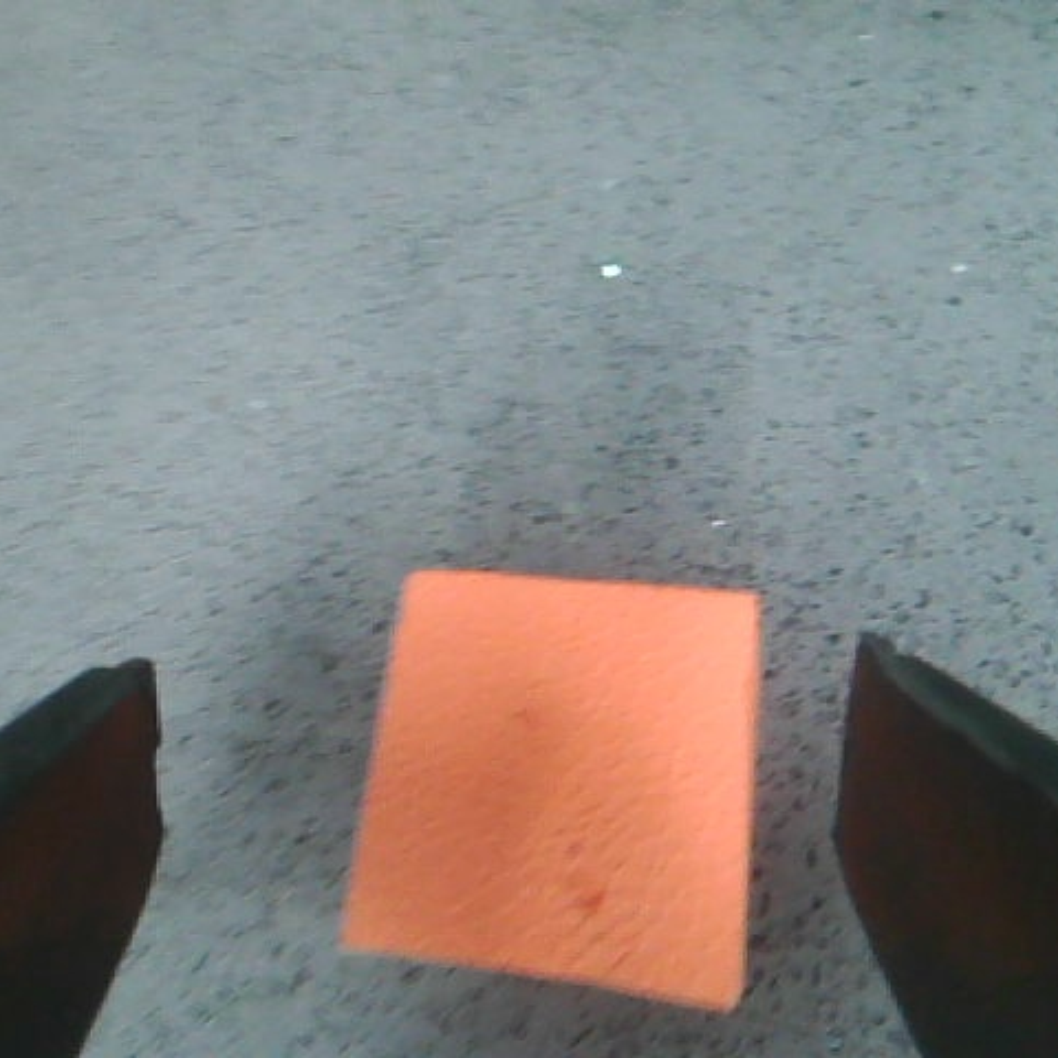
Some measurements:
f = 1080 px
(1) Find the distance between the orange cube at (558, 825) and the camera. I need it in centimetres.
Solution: 16.4
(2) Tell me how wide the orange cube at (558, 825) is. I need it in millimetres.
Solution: 59
